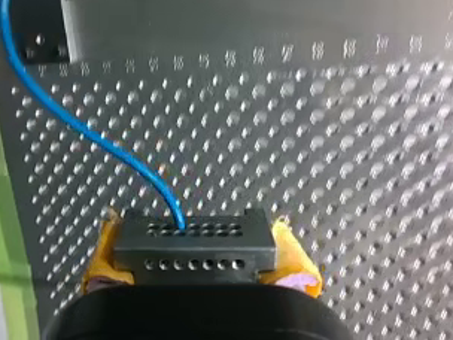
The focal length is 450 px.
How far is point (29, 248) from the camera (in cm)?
43.5
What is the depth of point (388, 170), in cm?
31.3
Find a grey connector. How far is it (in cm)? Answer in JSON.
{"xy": [194, 245], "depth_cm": 11.1}
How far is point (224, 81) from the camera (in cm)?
32.9
